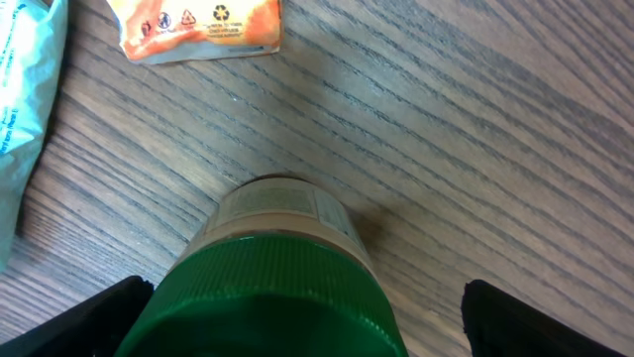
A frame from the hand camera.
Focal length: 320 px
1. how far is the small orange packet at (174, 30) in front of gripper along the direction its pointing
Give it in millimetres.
35 mm
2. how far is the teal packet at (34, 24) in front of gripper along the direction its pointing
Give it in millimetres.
43 mm
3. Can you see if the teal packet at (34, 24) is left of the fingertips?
Yes
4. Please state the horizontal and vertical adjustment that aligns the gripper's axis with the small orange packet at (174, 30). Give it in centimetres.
Left: 4.2 cm, then up: 7.1 cm
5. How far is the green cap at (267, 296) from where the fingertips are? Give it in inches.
1.5 in
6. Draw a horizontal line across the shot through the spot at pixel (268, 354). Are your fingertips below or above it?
Above
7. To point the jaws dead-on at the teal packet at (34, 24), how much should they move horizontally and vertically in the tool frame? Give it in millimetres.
Left: 92 mm, then up: 73 mm
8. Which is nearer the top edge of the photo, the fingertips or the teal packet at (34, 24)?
The teal packet at (34, 24)
